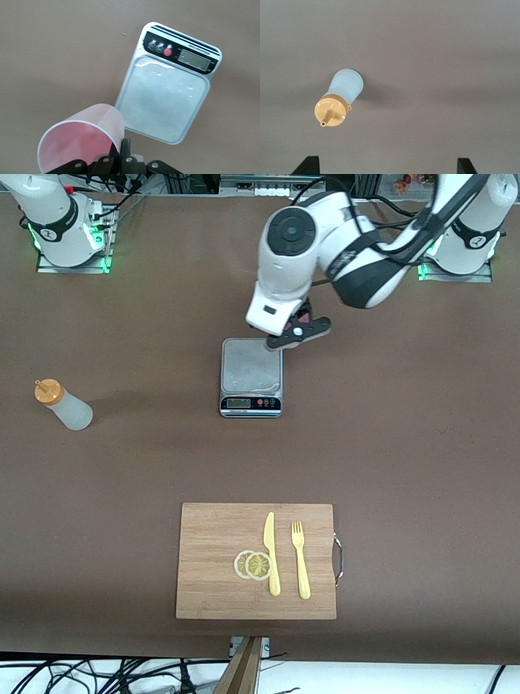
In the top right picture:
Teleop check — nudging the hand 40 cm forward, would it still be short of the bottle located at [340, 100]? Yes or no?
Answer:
no
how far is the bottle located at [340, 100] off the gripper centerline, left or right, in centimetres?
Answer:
Roughly 9.6 cm left.
